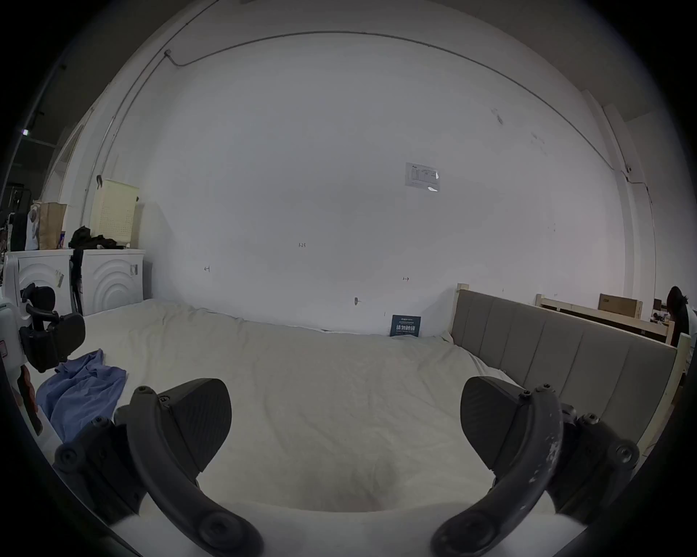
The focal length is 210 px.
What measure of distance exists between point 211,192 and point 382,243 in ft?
3.877

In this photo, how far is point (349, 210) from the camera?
1.134 m

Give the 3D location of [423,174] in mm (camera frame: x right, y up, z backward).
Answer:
(463, 651, -1120)

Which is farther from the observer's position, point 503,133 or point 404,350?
point 503,133

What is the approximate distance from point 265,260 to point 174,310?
25.81 inches

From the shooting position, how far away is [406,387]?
583 millimetres

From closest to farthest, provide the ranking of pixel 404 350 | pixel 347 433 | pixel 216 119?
pixel 347 433 < pixel 404 350 < pixel 216 119

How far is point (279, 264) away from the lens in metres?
1.149

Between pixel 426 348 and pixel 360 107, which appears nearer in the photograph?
pixel 426 348

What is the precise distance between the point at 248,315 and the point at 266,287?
222 mm

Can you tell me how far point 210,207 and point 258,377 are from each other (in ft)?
3.817

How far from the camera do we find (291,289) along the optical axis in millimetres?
1158

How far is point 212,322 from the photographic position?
0.911 m

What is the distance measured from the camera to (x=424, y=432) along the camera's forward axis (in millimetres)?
381

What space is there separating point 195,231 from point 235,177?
458 mm

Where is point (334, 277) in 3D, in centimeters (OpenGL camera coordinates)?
(-7.8, 0.9, -115.8)

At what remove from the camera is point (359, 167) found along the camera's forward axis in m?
1.114

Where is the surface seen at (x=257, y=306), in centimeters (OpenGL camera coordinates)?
(-55.4, -16.8, -116.3)

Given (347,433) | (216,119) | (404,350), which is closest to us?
(347,433)

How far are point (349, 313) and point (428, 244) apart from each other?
616 mm

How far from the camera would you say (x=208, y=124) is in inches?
41.83

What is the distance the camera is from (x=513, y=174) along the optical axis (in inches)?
43.75
